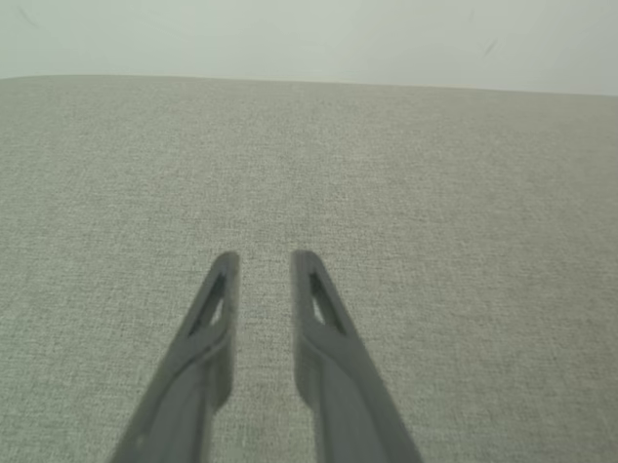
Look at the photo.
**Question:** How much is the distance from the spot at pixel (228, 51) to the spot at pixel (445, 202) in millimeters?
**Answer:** roughly 456 mm

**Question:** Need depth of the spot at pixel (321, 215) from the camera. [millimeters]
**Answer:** roughly 267 mm

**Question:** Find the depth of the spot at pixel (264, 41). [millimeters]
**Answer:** roughly 633 mm

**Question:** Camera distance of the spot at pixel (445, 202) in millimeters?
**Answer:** roughly 286 mm

